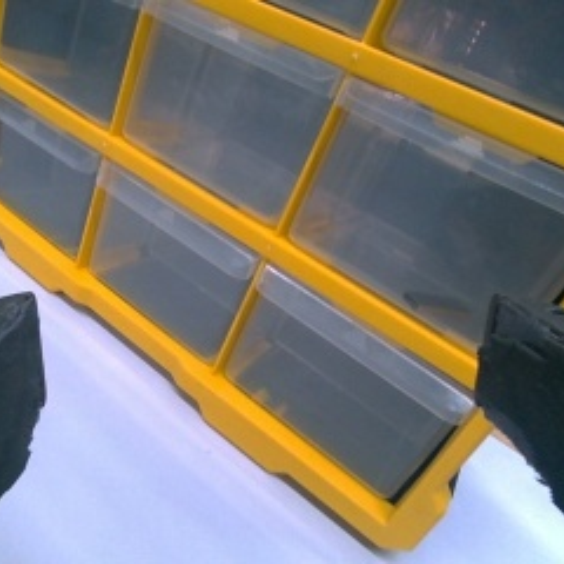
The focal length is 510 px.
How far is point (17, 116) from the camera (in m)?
0.336
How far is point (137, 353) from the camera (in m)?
0.331
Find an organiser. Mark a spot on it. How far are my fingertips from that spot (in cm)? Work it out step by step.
Where the fingertips would meet: at (258, 311), depth ≈ 11.2 cm
Organiser: at (372, 405), depth ≈ 25.1 cm
Forward = object depth − fingertip depth = 25.1 − 11.2 = 13.9 cm
Right of the fingertips ≈ 6.7 cm
Down from the fingertips ≈ 5.4 cm
Straight-line distance = √(forward² + right² + down²) = √(13.9² + 6.7² + 5.4²) = 16.3 cm
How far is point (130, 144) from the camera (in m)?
0.299
